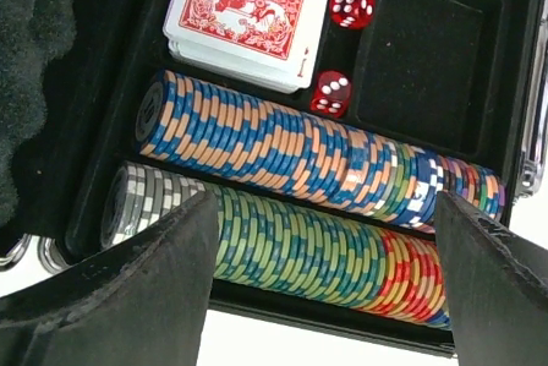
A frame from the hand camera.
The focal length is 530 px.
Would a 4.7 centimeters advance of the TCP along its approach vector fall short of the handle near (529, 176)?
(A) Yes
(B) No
A
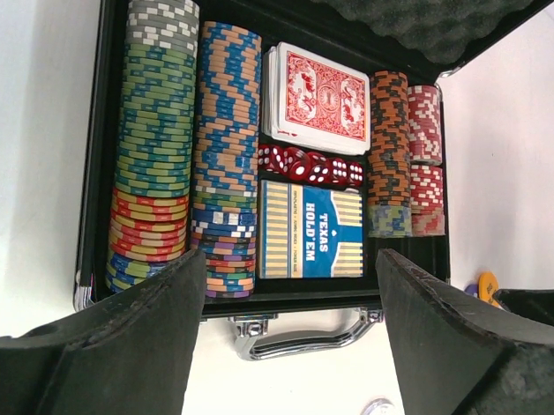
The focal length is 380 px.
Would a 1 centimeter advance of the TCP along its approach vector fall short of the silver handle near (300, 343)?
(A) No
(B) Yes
B
